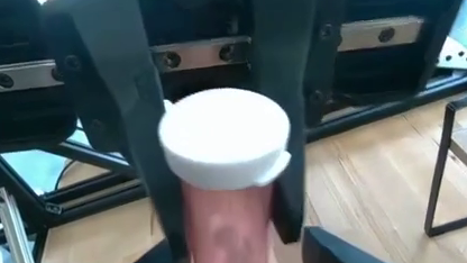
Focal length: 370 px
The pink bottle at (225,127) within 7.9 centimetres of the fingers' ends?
Yes
